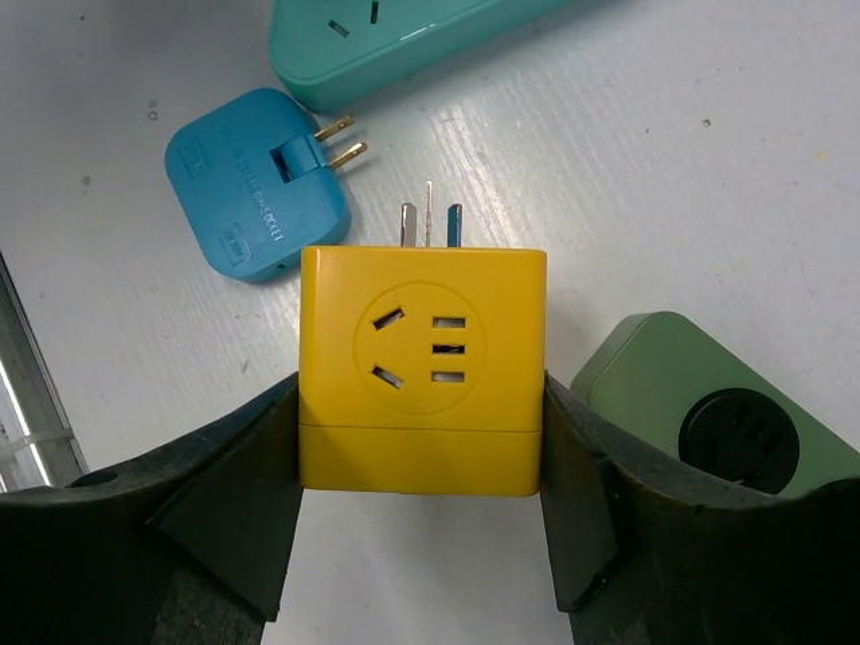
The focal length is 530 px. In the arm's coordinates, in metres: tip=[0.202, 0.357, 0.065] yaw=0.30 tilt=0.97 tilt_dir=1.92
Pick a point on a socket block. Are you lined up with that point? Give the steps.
Socket block: pixel (422, 341)
Spot straight below the gripper: (422, 385)
Gap right in the image ≈ 0.004 m
Gap up in the image ≈ 0.010 m
Image right, in the arm's axes = (cos(yaw), sin(yaw)) = (cos(0.30), sin(0.30)) = (0.955, 0.296)
Image up, in the arm's axes = (-sin(yaw), cos(yaw)) = (-0.296, 0.955)
Move = gap right · image right + gap up · image up = 0.004 · (0.955, 0.296) + 0.010 · (-0.296, 0.955) = (0.001, 0.011) m
Goal = tip + move = (0.202, 0.357) + (0.001, 0.011) = (0.203, 0.368) m
Length of the move = √(0.001² + 0.011²) = 0.011 m
Lined up (within 0.02 m)? 0.011 < 0.02, so yes
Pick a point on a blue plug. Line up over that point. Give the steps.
Blue plug: pixel (249, 167)
Spot straight below the gripper: (422, 385)
Gap right in the image ≈ -0.070 m
Gap up in the image ≈ 0.079 m
Image right, in the arm's axes = (cos(yaw), sin(yaw)) = (cos(0.30), sin(0.30)) = (0.955, 0.296)
Image up, in the arm's axes = (-sin(yaw), cos(yaw)) = (-0.296, 0.955)
Move = gap right · image right + gap up · image up = -0.070 · (0.955, 0.296) + 0.079 · (-0.296, 0.955) = (-0.090, 0.055) m
Goal = tip + move = (0.202, 0.357) + (-0.090, 0.055) = (0.112, 0.412) m
Length of the move = √((-0.090)² + 0.055²) = 0.105 m
Lined up already (within 0.02 m)? 0.105 ≥ 0.02, so no
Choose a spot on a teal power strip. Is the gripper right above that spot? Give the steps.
Teal power strip: pixel (336, 50)
Spot straight below the gripper: (422, 385)
Gap right in the image ≈ -0.033 m
Gap up in the image ≈ 0.115 m
Image right, in the arm's axes = (cos(yaw), sin(yaw)) = (cos(0.30), sin(0.30)) = (0.955, 0.296)
Image up, in the arm's axes = (-sin(yaw), cos(yaw)) = (-0.296, 0.955)
Move = gap right · image right + gap up · image up = -0.033 · (0.955, 0.296) + 0.115 · (-0.296, 0.955) = (-0.066, 0.100) m
Goal = tip + move = (0.202, 0.357) + (-0.066, 0.100) = (0.136, 0.457) m
Length of the move = √((-0.066)² + 0.100²) = 0.120 m
Lined up (within 0.02 m)? 0.120 ≥ 0.02, so no
